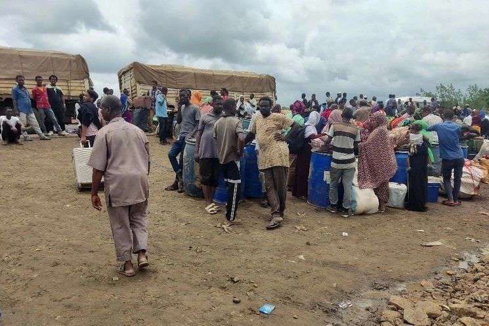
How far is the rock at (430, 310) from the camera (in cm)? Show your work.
Endpoints: (419, 301), (438, 316)
Actual size ≈ 21.8 cm
Size in pixels = √((438 − 419)² + (316 − 301)²) = 24 px
Focal length ≈ 380 px
Depth = focal length × actual size / size in pixels = 380 × 21.8 / 24 = 345.2 cm
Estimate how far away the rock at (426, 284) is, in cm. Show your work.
Endpoints: (420, 285), (433, 284)
Actual size ≈ 13.0 cm
Size in pixels = √((433 − 420)² + (285 − 284)²) = 13 px
Depth = focal length × actual size / size in pixels = 380 × 13.0 / 13 = 380.0 cm
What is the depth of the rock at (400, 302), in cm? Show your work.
Endpoints: (389, 297), (412, 307)
Actual size ≈ 22.9 cm
Size in pixels = √((412 − 389)² + (307 − 297)²) = 25 px
Depth = focal length × actual size / size in pixels = 380 × 22.9 / 25 = 348.1 cm
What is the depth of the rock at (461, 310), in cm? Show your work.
Endpoints: (449, 308), (477, 312)
Actual size ≈ 24.7 cm
Size in pixels = √((477 − 449)² + (312 − 308)²) = 28 px
Depth = focal length × actual size / size in pixels = 380 × 24.7 / 28 = 335.2 cm
